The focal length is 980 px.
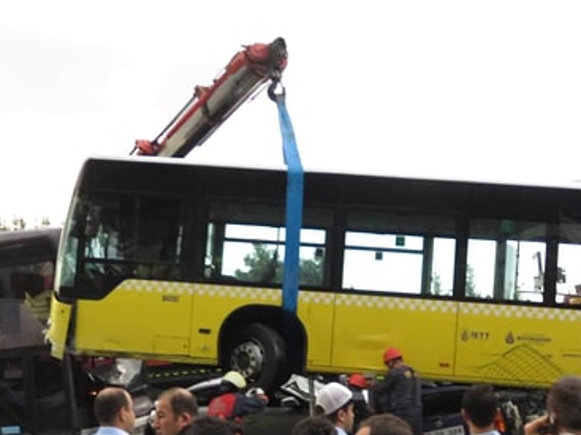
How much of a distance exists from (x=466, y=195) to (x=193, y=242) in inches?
136

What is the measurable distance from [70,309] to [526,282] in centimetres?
569

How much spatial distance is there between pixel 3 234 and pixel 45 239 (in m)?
0.66

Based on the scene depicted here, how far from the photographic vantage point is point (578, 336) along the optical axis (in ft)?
39.5

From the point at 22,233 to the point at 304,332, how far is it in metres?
4.59

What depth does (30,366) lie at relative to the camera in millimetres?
13497

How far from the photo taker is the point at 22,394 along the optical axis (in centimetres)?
1346

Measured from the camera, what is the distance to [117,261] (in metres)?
12.2

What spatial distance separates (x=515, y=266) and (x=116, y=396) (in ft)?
26.1

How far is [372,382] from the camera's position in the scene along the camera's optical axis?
38.4 feet

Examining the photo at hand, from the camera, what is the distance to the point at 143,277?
12.1 metres

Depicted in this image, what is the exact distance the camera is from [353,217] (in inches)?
483

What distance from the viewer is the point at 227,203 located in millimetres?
12282

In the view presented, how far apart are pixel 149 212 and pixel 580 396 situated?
29.6ft

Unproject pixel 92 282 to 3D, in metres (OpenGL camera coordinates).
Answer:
(-2.47, -0.81, -12.14)

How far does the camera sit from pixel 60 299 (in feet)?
39.8

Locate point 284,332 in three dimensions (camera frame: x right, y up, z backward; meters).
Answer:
(-0.08, -1.42, -11.99)

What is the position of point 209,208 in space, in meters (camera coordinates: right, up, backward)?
(-1.01, 0.12, -12.25)
